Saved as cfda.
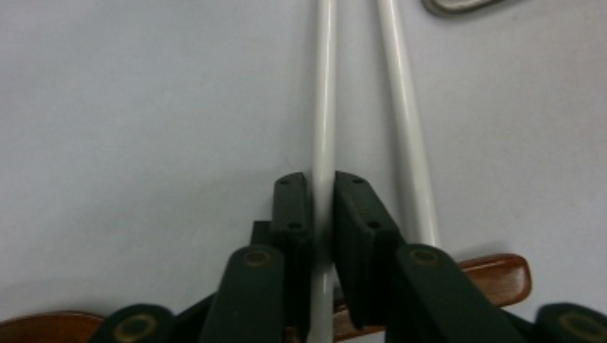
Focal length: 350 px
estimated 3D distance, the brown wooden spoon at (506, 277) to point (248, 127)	9.5 cm
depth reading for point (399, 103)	11.4 cm
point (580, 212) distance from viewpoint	12.5 cm
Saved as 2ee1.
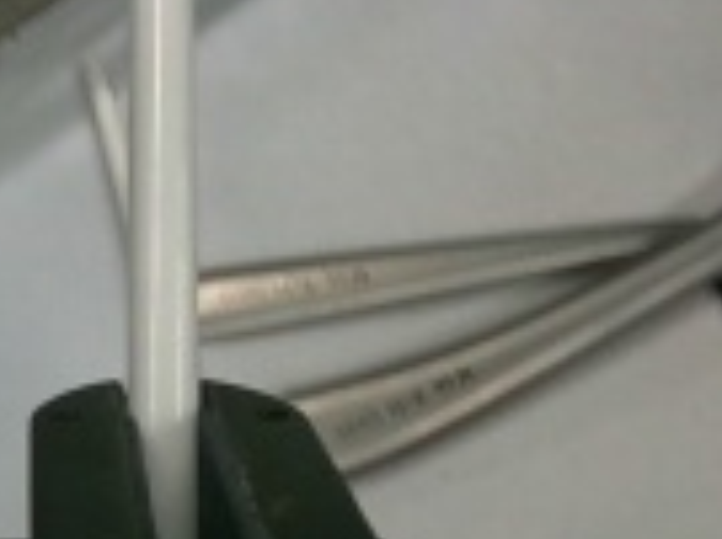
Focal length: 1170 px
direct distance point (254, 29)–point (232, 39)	0.5 cm
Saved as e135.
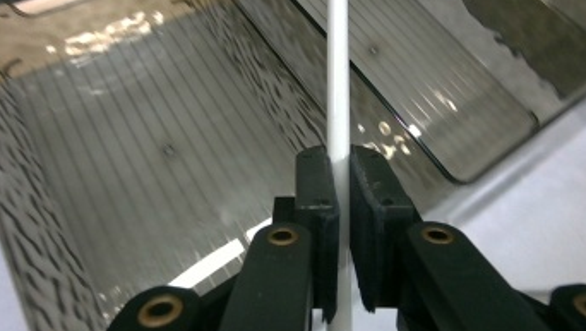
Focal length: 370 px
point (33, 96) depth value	27.1 cm
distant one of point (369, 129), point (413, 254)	point (369, 129)
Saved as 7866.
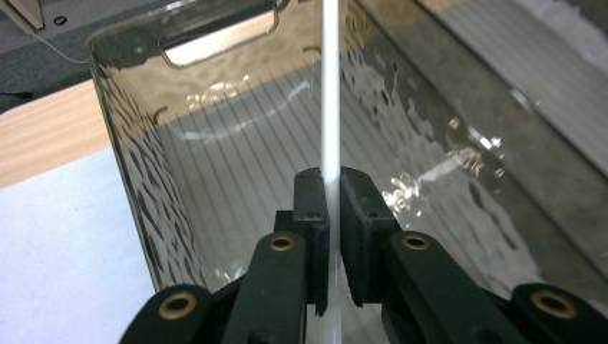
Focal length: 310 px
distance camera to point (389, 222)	7.5 cm
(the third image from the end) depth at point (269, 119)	24.0 cm
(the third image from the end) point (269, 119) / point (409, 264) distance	4.0 cm
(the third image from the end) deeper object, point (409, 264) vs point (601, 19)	point (601, 19)
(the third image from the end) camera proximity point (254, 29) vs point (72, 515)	point (72, 515)
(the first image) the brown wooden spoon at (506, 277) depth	11.4 cm
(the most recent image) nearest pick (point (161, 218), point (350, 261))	point (350, 261)
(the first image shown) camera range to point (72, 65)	10.0 cm
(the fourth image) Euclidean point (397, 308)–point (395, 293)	0.3 cm
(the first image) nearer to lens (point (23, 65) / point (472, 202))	point (23, 65)
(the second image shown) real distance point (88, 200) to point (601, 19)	12.5 cm
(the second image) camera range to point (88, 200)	21.8 cm
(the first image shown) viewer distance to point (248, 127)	10.7 cm
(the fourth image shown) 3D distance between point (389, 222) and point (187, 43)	20.0 cm
